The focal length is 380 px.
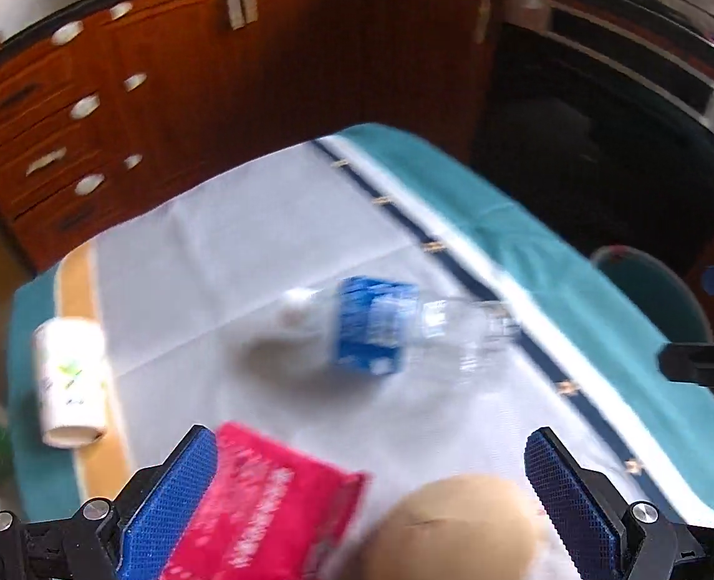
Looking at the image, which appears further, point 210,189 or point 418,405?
point 210,189

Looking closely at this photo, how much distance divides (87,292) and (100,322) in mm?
53

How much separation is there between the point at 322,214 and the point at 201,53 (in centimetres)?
79.9

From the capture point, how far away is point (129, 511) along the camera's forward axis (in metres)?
0.06

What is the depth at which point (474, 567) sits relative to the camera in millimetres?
131

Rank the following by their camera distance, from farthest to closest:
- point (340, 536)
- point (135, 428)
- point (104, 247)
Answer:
point (104, 247)
point (135, 428)
point (340, 536)

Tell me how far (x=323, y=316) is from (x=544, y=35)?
2.429 ft

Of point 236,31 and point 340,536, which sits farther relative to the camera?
point 236,31

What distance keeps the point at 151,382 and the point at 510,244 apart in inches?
13.81

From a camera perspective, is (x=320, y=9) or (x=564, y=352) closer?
(x=564, y=352)

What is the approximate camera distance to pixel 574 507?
71 mm

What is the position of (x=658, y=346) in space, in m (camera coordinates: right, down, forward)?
(0.290, 0.047, 0.284)

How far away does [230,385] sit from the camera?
10.49 inches

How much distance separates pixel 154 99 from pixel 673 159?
1177 mm

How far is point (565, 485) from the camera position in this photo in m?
0.08

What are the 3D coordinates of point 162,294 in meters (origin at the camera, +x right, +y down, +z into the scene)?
(-0.180, 0.001, 0.323)

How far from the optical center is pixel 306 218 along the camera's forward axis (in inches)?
15.23

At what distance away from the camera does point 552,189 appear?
77.2cm

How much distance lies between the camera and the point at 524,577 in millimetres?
130

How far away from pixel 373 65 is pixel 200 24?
57.2 cm

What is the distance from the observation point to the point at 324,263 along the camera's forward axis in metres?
0.34

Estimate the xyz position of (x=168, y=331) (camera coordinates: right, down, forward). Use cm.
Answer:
(-16.0, 3.2, 29.7)

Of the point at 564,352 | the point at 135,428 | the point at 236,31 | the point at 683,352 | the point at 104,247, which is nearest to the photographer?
the point at 683,352
